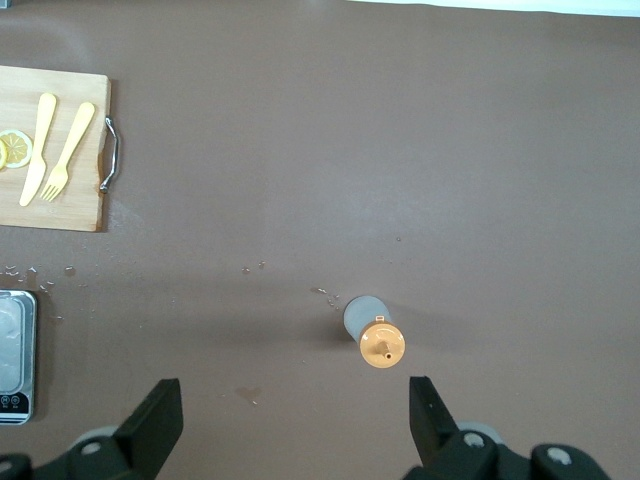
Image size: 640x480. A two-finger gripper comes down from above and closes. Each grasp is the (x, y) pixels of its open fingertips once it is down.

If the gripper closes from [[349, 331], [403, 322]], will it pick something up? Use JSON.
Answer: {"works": true}

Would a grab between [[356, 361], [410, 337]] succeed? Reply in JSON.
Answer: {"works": true}

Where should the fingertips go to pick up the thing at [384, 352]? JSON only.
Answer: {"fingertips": [[352, 352], [402, 322]]}

